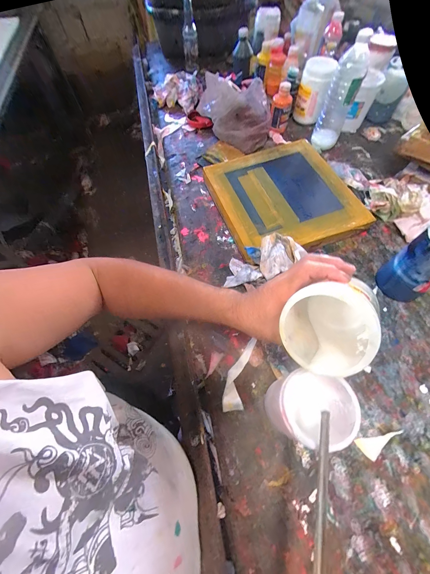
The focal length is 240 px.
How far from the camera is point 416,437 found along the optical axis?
40.6 cm

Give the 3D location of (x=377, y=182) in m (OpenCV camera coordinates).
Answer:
(0.487, -0.313, 0.711)

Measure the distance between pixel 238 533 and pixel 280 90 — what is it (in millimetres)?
1083

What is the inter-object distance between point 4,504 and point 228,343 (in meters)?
0.374

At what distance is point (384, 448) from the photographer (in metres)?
0.400

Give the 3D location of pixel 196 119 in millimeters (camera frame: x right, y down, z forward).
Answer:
(-67, -587, 833)

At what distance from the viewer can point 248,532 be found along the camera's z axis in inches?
14.22

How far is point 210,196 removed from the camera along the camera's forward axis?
68.6 centimetres

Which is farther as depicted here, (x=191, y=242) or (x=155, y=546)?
(x=191, y=242)

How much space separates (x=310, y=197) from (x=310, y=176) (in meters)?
0.093

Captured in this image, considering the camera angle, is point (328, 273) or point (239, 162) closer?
point (328, 273)

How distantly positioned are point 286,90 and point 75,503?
40.40 inches

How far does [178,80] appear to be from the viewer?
94.2 centimetres

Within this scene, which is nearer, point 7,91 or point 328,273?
point 328,273

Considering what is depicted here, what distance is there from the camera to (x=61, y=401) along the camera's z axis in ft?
0.767

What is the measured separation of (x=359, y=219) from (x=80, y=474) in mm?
683

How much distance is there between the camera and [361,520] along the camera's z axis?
35.8cm

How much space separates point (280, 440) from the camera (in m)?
0.409

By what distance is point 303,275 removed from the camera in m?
0.285

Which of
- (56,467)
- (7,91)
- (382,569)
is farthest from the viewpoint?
(7,91)

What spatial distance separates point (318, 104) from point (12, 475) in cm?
108.1

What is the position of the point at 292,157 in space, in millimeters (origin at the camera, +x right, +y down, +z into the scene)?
(230, -385, 705)

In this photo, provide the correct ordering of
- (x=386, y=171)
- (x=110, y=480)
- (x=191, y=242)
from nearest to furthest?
(x=110, y=480)
(x=191, y=242)
(x=386, y=171)
